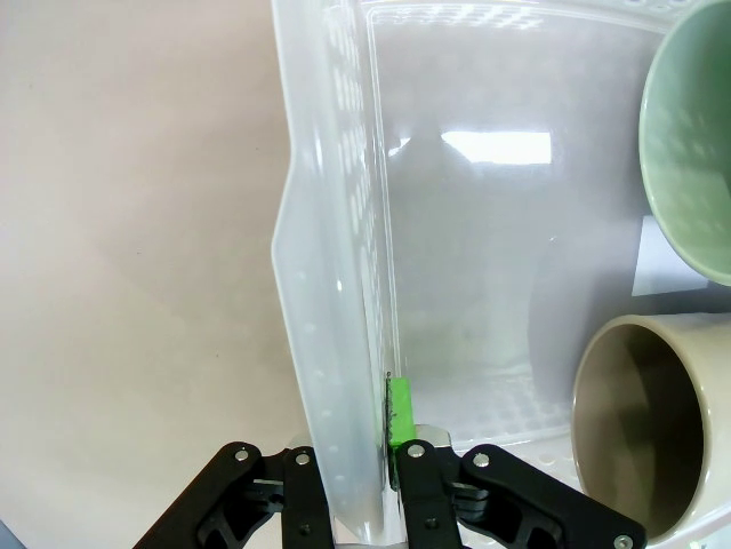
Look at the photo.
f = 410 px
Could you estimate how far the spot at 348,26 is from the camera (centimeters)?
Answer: 12.8
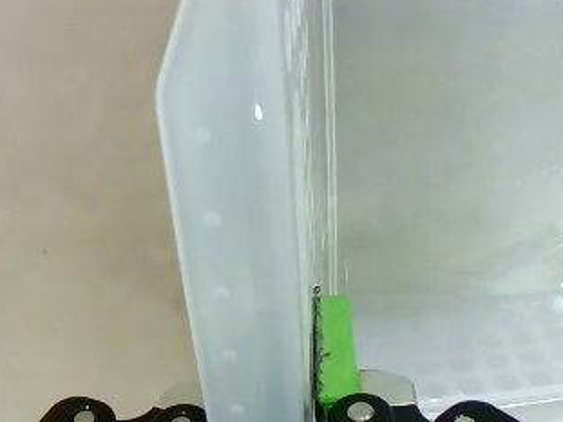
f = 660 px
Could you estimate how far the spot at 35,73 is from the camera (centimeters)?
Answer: 15.3
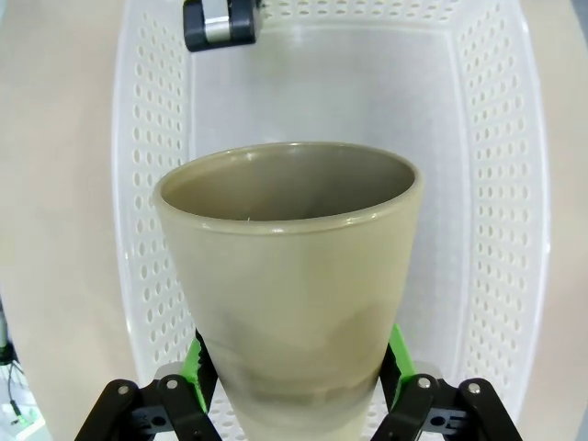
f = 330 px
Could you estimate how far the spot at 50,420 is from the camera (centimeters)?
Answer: 25.6
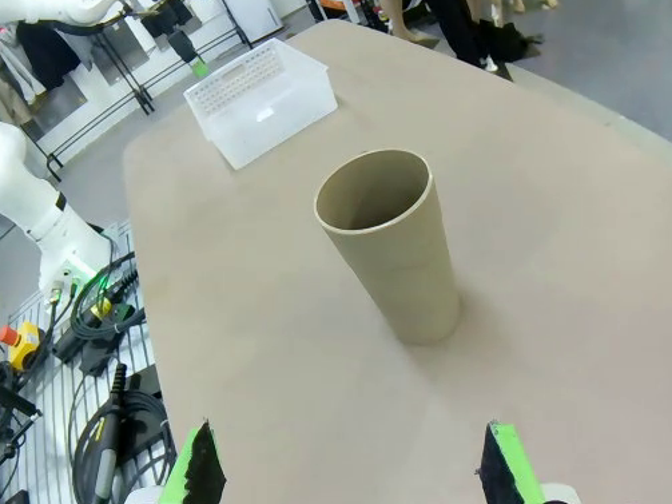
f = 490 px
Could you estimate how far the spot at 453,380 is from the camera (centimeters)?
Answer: 38.3
